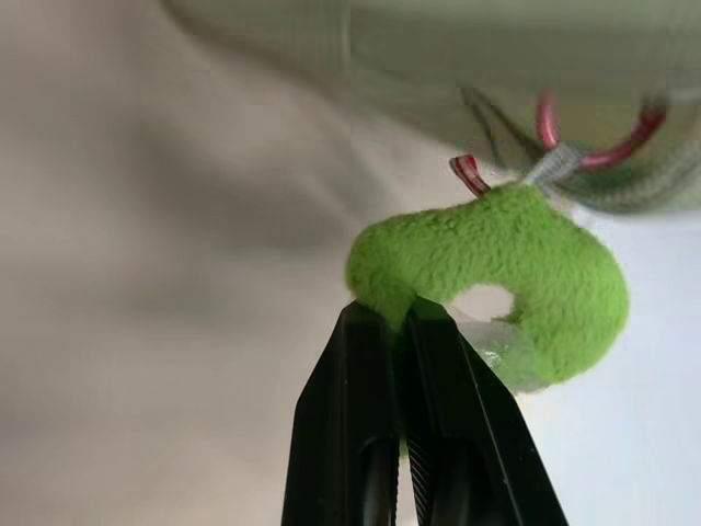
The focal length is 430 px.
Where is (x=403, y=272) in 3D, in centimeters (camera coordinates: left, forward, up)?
(-1.1, 8.5, -0.2)

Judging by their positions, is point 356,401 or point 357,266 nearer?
point 356,401

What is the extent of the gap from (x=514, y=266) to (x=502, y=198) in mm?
15

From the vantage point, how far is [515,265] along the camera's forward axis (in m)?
0.09

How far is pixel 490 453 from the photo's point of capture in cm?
5.9

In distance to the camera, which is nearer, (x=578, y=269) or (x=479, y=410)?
(x=479, y=410)

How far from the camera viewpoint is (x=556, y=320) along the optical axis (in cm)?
9.4

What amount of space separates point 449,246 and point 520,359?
1.29 inches

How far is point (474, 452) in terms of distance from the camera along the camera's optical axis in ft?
0.20

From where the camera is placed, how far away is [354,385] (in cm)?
6.6

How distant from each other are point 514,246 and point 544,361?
2.9cm

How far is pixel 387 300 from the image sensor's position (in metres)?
0.08

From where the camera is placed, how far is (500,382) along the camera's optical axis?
6.9cm

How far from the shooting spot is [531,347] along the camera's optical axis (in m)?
0.10

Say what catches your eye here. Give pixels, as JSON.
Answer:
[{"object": "plush ring", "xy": [493, 275]}]

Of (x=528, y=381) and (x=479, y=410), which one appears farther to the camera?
(x=528, y=381)

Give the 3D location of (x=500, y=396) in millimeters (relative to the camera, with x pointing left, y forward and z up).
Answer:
(-24, 67, -21)

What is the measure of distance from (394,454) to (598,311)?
0.06 metres
